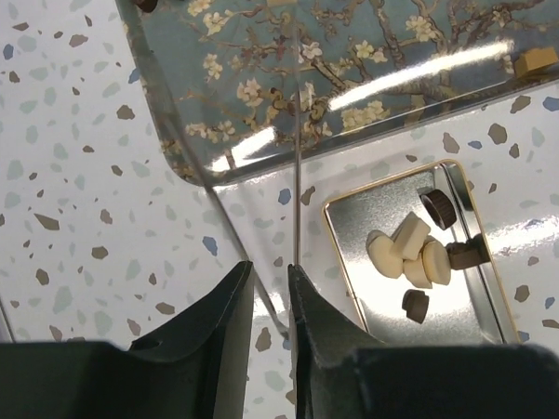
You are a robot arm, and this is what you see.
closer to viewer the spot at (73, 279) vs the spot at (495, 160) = spot at (495, 160)
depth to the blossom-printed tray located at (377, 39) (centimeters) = 31.4
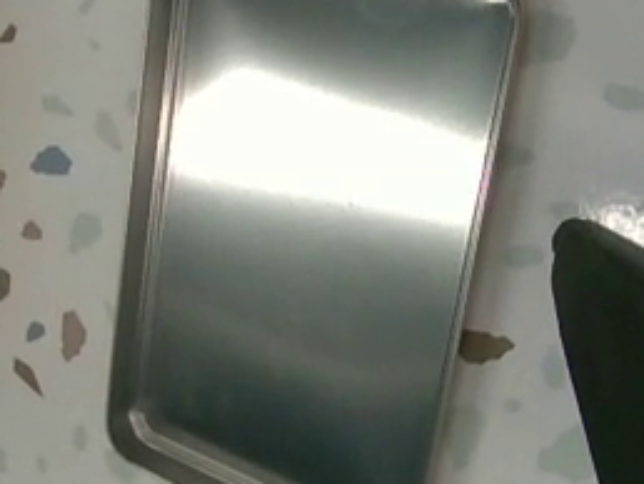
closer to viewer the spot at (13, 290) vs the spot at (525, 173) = spot at (525, 173)
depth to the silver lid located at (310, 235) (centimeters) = 31.3
